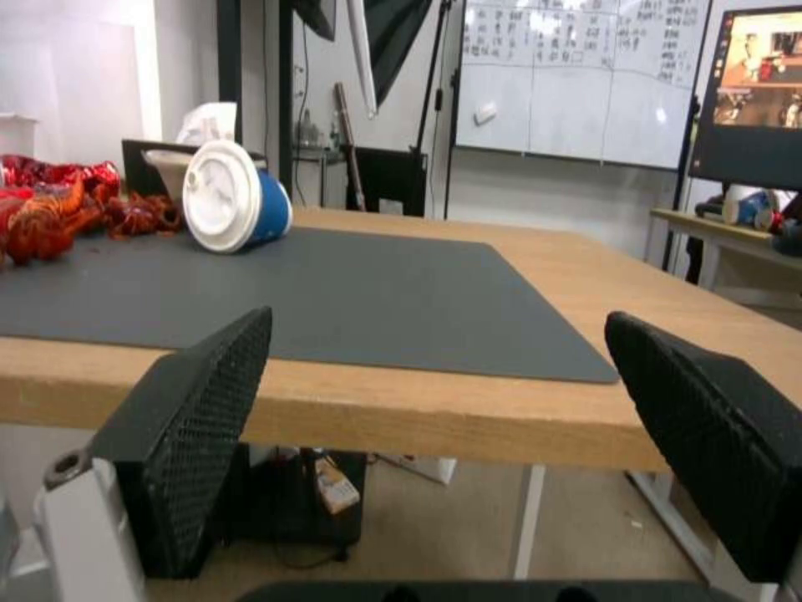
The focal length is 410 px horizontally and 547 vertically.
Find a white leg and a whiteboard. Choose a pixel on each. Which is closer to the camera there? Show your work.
White leg: at (530, 490), depth ≈ 88.2 cm
Whiteboard: at (583, 78), depth ≈ 245.1 cm
Compare the depths: 88.2 < 245.1
Closer to the camera: white leg
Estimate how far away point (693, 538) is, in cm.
124.2
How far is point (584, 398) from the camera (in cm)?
22.0
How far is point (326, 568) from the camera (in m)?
1.10
